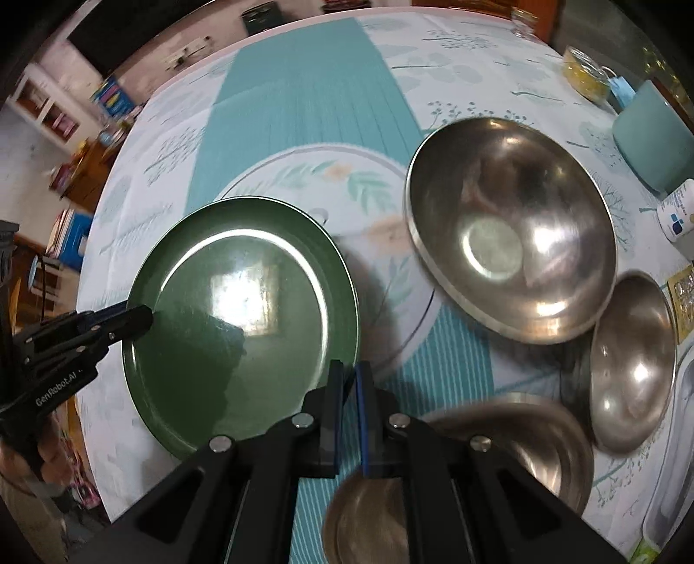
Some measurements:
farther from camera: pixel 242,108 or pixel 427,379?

Farther: pixel 242,108

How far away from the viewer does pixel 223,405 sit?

About 14.3 centimetres.

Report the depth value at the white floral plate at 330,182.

18.9 centimetres or so.

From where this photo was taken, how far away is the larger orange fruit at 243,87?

I can't spot any larger orange fruit.

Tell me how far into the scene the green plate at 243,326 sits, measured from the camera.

About 15.8 centimetres from the camera.

